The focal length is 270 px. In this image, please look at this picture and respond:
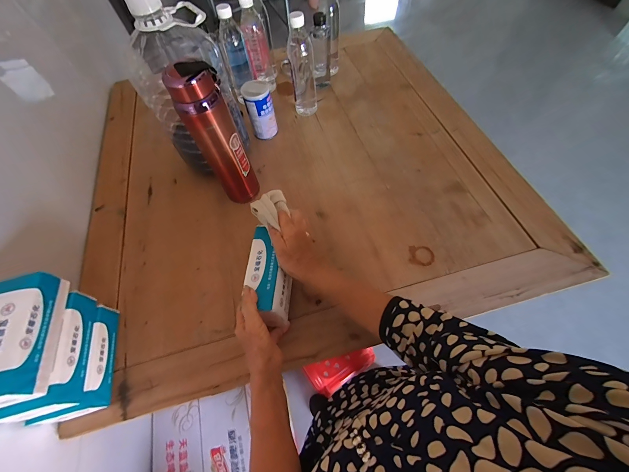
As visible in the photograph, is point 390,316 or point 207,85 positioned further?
point 207,85

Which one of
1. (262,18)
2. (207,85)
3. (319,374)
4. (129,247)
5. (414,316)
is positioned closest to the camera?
(414,316)

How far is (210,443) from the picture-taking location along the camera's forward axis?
0.623 m

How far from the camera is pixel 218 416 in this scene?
25.37 inches

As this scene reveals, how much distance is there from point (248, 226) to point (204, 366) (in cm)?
27.2

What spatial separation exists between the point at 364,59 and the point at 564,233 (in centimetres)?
72.6

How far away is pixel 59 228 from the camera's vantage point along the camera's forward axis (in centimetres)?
57.0

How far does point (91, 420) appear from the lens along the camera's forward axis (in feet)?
1.422

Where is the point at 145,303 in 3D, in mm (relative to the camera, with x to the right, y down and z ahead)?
(-326, 130, 522)

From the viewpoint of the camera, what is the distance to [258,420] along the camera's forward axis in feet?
1.100

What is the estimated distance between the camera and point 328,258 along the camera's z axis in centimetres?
53.2

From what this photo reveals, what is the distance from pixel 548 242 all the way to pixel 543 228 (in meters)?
0.032

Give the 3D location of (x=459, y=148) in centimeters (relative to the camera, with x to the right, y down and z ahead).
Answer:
(35.2, -21.3, 65.6)

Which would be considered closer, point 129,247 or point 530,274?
point 530,274

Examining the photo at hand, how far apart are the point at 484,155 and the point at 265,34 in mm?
641

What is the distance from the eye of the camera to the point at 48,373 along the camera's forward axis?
13.92 inches

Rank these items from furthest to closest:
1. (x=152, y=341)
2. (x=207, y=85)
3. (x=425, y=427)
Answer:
1. (x=152, y=341)
2. (x=207, y=85)
3. (x=425, y=427)

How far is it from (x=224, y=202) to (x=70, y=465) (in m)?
0.518

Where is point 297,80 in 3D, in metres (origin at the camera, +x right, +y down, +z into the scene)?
(-0.040, -0.374, 0.649)

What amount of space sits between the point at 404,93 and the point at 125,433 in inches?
41.84

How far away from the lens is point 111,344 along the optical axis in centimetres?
47.1

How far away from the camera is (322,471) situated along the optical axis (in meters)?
0.284

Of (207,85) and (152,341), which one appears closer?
(207,85)
